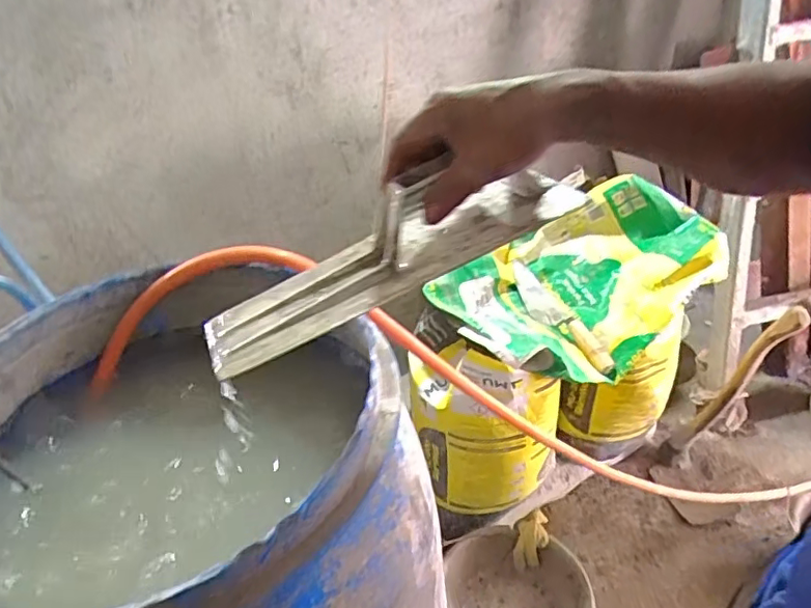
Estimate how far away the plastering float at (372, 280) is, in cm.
43.8
